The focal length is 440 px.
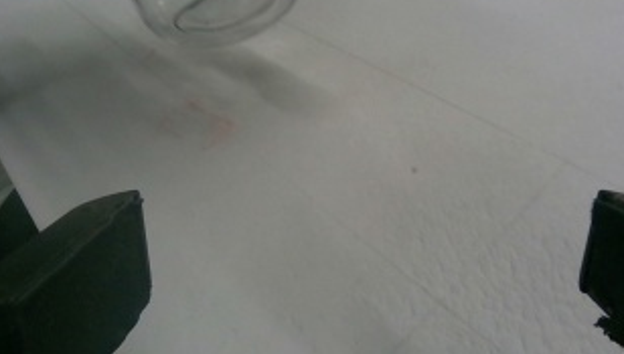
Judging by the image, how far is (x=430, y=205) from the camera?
201 millimetres

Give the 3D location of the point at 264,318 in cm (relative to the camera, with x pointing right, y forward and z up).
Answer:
(-1.9, 18.2, -5.9)

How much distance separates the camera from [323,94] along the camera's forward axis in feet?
0.861

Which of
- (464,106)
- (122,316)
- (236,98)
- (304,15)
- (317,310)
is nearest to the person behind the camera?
(122,316)

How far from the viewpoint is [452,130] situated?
22.6 centimetres

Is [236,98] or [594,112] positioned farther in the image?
[236,98]

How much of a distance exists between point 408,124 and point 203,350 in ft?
0.485

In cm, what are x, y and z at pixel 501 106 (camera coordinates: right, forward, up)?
(10.0, 23.0, 3.8)

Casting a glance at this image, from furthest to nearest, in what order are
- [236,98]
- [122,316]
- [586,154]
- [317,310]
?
[236,98] > [586,154] > [317,310] > [122,316]

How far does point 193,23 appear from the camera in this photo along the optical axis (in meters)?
0.331

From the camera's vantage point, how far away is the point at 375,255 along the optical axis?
0.190 m

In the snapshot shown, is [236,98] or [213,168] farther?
[236,98]

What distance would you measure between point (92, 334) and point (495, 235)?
0.161m

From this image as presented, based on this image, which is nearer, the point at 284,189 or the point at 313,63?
the point at 284,189

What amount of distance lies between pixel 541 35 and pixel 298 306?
214 millimetres

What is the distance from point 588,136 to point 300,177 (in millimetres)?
141

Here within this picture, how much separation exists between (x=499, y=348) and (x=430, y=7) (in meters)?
0.229

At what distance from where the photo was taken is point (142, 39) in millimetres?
340

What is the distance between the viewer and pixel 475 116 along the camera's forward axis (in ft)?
0.752

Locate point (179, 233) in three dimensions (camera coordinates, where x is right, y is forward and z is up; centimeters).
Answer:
(-6.5, 21.7, -2.8)

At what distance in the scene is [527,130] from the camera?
0.217 m

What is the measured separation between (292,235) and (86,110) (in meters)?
0.183

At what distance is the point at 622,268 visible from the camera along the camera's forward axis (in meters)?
0.077
